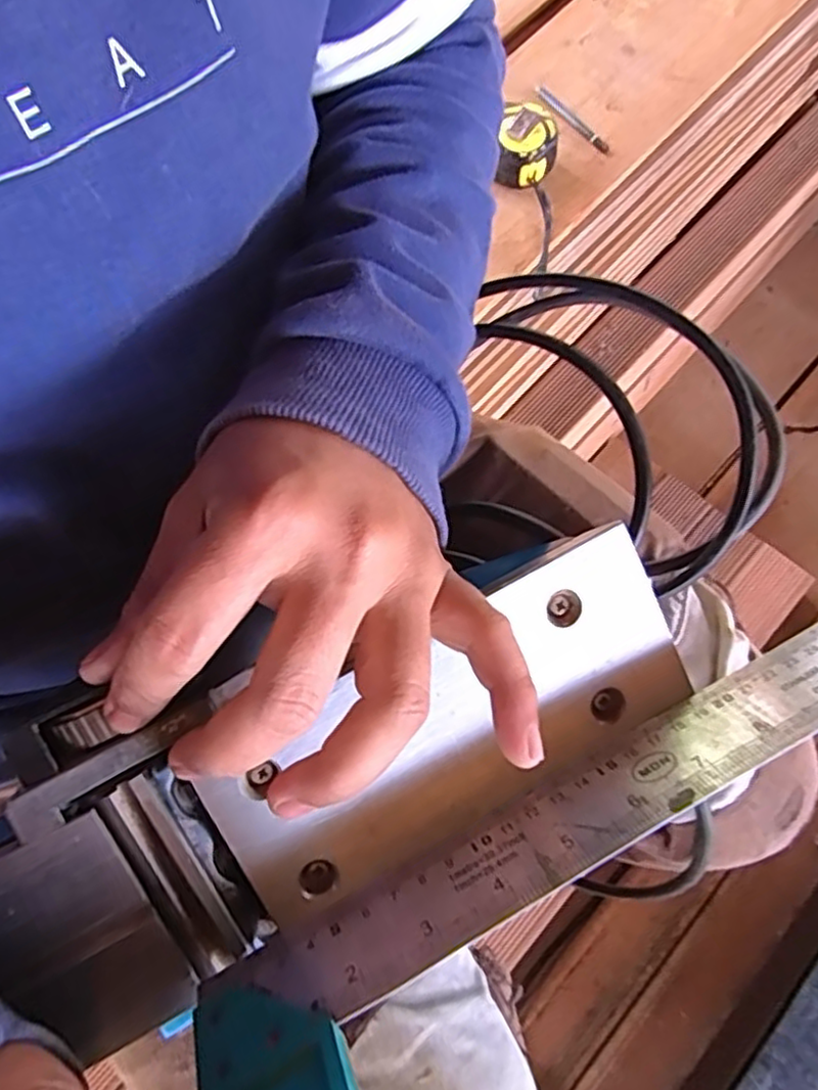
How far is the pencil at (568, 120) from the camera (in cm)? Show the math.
Opposite edges: (535, 89), (609, 152)
Physical size parallel to the image plane ≈ 9.7 cm
Size in pixels = sqrt((609 - 535)^2 + (152 - 89)^2) = 97 px
Focal length ≈ 680 px
Depth = focal length * physical size / size in pixels = 680 * 9.7 / 97 = 68.0 cm
